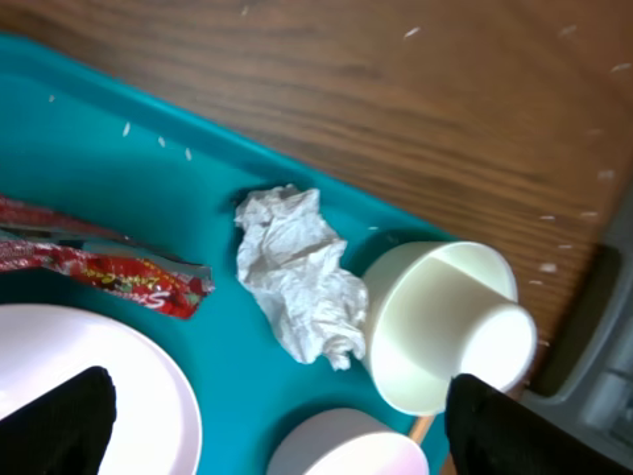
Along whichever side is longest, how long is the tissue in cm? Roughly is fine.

My estimate is 12cm.

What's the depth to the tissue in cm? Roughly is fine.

The camera is 24cm from the tissue.

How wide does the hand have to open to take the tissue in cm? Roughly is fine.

Somewhere near 6cm.

